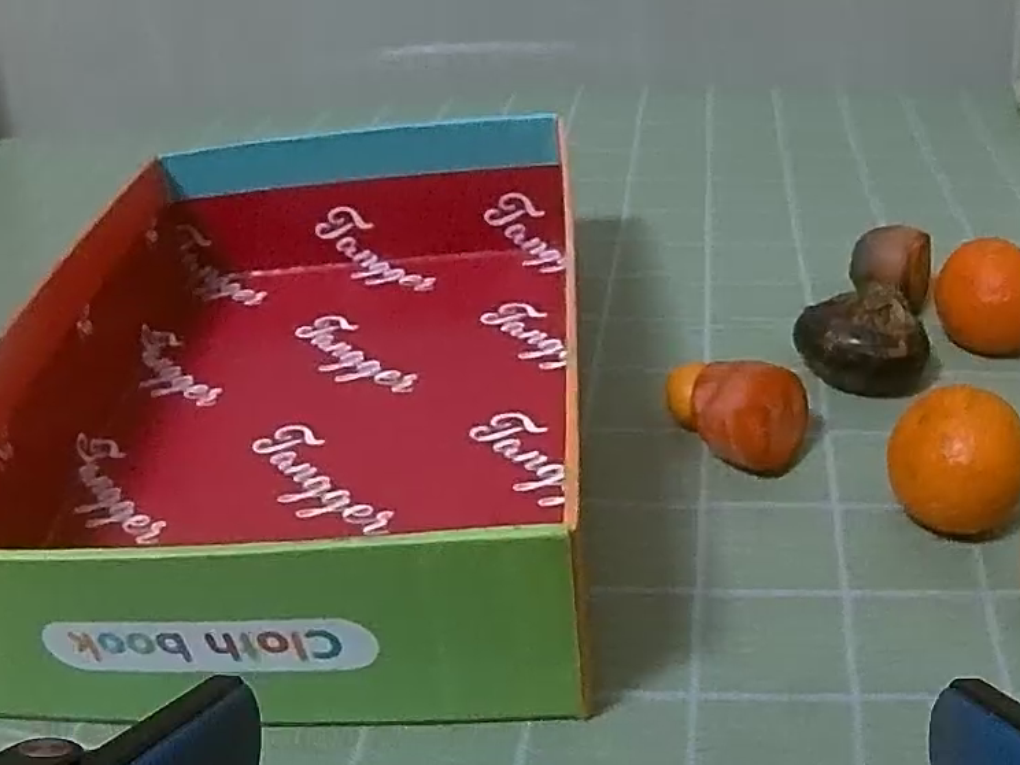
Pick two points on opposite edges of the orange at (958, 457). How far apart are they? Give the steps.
True span ≈ 3.9 cm
Opposite edges: (958, 385), (958, 535)
Apparent span = 535 − 385 = 150 px
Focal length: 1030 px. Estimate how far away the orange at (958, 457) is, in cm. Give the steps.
Depth = focal length × true span ÷ apparent span = 1030 × 3.9 ÷ 150 = 26.8 cm
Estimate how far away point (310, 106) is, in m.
0.644
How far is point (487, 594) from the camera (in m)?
0.196
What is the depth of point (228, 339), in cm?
36.6
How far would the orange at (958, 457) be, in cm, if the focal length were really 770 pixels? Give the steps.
Depth = focal length × true span ÷ apparent span = 770 × 3.9 ÷ 150 = 20.0 cm
